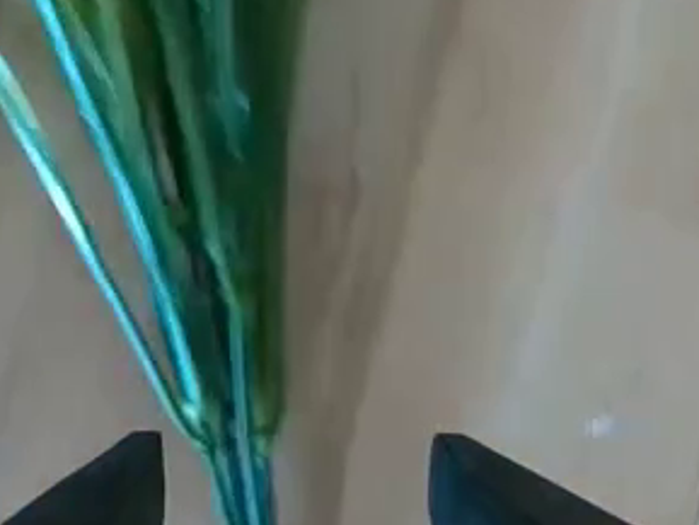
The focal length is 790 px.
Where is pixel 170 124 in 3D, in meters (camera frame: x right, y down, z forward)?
(-0.032, -0.024, 0.137)

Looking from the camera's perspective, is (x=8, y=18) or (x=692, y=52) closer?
(x=8, y=18)

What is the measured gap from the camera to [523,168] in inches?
6.53

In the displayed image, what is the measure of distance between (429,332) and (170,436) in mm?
55

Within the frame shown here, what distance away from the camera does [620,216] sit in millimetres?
174

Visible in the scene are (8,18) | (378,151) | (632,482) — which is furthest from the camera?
(632,482)

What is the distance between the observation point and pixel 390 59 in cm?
15.6

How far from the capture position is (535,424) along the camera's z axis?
0.551ft

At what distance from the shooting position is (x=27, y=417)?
0.432 feet

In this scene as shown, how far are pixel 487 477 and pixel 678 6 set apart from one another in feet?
0.417

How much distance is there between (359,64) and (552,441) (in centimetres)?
8.7

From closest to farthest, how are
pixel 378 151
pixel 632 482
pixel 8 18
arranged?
pixel 8 18
pixel 378 151
pixel 632 482

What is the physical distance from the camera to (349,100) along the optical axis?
0.501 feet

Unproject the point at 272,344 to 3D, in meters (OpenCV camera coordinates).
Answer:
(-0.015, 0.015, 0.146)

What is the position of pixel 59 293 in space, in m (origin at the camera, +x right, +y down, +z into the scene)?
(-0.052, 0.005, 0.134)

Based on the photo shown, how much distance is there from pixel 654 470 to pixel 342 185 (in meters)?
0.095

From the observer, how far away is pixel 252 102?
0.468ft

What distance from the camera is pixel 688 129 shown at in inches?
7.06

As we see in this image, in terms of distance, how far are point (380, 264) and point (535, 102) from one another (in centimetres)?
4.6

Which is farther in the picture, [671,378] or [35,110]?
[671,378]

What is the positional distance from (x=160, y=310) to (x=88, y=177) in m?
0.027

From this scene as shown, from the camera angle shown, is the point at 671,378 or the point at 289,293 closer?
the point at 289,293

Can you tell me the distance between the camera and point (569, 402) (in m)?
0.171
